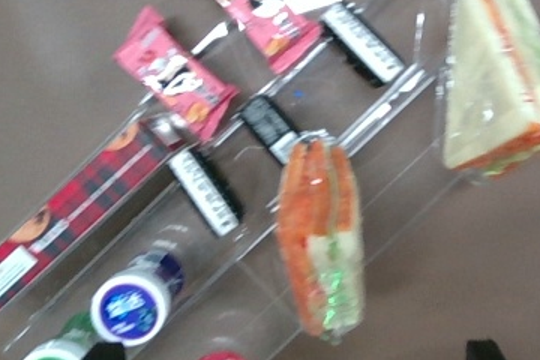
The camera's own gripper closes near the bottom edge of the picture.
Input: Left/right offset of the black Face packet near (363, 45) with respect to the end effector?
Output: 2.8 centimeters to the right
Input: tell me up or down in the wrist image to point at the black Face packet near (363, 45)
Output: up
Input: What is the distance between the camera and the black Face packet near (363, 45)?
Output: 44.9 centimeters
